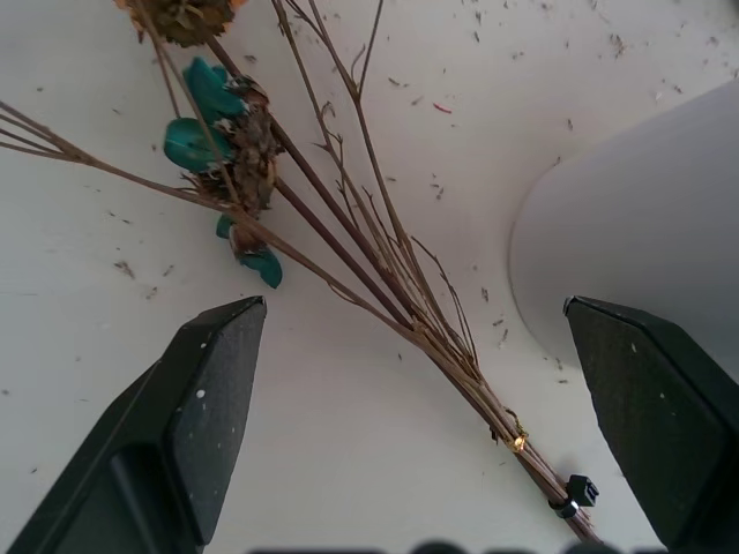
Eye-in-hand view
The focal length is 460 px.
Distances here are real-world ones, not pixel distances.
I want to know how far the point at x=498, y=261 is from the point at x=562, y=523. ~9.3 cm
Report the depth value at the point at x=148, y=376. ~6.7 cm
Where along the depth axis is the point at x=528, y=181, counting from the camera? ~16.0 cm
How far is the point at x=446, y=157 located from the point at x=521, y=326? ~6.2 cm
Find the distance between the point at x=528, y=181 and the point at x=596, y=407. ~9.2 cm
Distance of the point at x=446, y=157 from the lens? ~15.3 cm
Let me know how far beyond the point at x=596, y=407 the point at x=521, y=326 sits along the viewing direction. ~6.3 cm
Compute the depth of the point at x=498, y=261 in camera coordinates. ~15.5 cm
